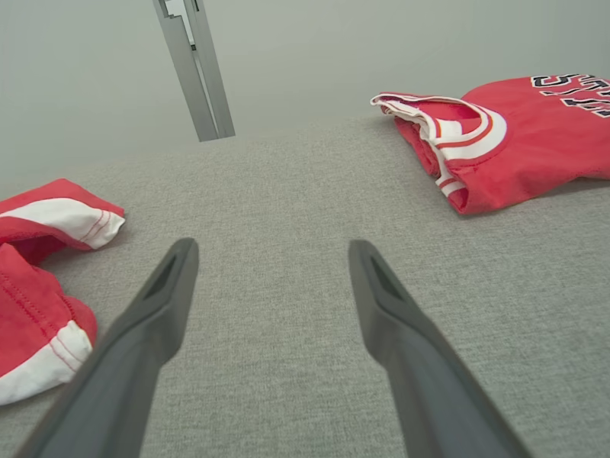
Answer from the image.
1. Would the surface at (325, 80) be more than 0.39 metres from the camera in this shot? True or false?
True.
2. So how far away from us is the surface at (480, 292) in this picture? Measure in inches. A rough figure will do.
Around 8 inches.
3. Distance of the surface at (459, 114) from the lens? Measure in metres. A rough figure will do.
Around 0.32 metres.
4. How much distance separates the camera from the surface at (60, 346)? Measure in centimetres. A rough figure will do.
Around 17 centimetres.
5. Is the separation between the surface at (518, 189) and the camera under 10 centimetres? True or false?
False.
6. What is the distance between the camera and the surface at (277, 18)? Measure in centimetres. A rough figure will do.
Around 60 centimetres.
